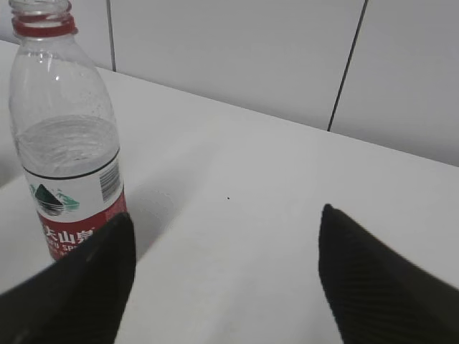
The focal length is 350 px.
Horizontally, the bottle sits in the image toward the left.
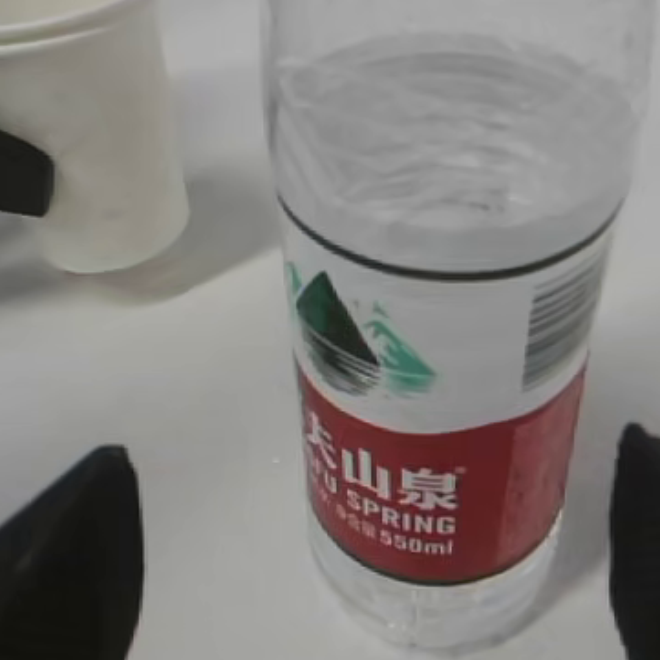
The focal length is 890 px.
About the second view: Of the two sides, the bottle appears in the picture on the right.
